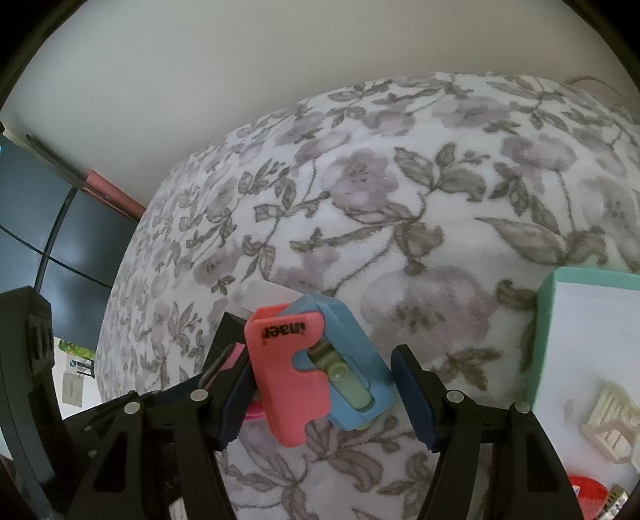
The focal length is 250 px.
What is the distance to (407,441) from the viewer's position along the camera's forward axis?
0.107 metres

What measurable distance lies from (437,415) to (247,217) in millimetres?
245

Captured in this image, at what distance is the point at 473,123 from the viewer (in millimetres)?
150

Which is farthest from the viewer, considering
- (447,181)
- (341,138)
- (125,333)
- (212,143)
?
(212,143)

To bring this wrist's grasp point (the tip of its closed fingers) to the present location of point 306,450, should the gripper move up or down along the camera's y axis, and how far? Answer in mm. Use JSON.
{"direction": "down", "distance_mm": 71}

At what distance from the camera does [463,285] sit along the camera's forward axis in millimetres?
121

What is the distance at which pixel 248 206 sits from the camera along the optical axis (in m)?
0.256

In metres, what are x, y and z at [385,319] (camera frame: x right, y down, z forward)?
(0.036, 0.022, 0.138)

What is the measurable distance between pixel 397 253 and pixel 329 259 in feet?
0.157

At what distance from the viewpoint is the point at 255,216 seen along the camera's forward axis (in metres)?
0.240

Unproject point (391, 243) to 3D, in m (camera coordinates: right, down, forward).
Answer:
(0.041, -0.024, 0.147)

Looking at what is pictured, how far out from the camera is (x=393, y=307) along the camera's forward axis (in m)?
0.139

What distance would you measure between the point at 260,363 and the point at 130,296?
492mm

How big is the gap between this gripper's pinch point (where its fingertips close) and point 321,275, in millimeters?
57

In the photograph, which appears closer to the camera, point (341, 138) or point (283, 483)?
point (283, 483)

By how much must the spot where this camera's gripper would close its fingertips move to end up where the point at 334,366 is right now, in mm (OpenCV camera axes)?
(3, 0, -29)

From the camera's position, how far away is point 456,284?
0.406 feet

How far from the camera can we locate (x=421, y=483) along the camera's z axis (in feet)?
0.301

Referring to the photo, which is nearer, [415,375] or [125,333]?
[415,375]

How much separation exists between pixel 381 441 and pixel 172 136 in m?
0.793

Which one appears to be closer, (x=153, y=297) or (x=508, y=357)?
(x=508, y=357)

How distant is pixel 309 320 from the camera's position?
0.305 ft

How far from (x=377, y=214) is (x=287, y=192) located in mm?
104

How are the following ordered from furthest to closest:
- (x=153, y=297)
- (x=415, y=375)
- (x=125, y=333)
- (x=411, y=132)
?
(x=125, y=333), (x=153, y=297), (x=411, y=132), (x=415, y=375)

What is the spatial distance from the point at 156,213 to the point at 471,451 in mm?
675

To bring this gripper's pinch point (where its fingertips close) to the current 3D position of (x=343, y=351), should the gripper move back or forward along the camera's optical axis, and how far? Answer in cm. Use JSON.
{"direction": "back", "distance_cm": 2.8}

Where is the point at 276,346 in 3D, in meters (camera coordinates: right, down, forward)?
(-0.018, 0.025, 0.091)
